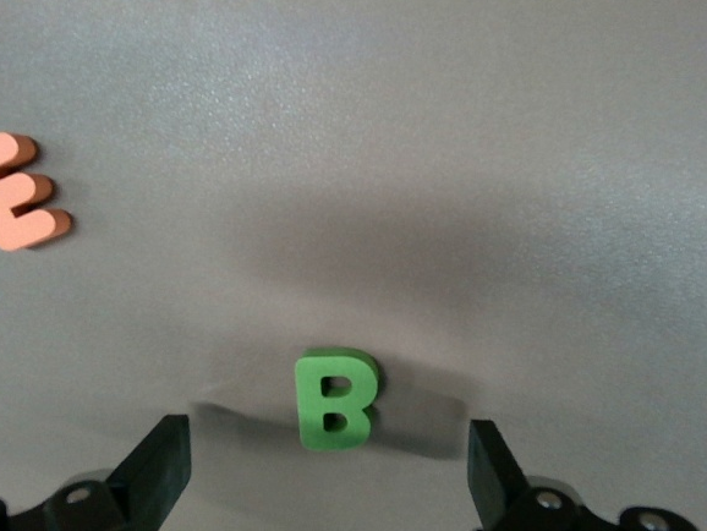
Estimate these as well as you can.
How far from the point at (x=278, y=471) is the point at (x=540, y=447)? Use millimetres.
88 mm.
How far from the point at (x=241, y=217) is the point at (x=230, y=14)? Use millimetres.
58 mm.
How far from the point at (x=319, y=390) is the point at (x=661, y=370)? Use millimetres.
108 mm.
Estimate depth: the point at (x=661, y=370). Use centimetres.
14.9 cm.
